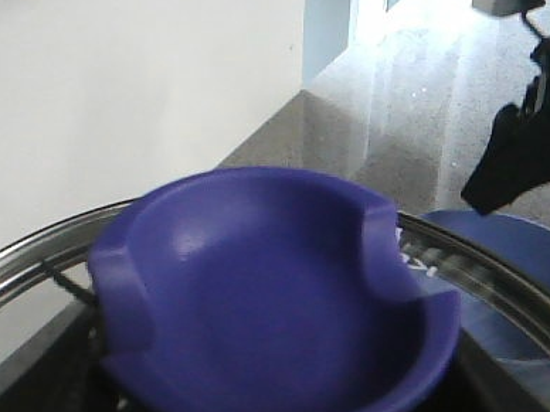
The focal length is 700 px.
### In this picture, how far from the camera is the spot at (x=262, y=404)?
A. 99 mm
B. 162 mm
A. 99 mm

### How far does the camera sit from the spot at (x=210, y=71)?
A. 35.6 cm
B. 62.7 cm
B. 62.7 cm

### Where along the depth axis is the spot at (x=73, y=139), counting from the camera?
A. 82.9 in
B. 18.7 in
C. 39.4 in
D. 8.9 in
B. 18.7 in

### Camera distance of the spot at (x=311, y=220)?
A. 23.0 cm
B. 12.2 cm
B. 12.2 cm

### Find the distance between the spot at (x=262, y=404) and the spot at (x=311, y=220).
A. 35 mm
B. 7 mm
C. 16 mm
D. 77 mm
A. 35 mm

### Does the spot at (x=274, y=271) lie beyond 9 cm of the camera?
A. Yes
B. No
A. Yes

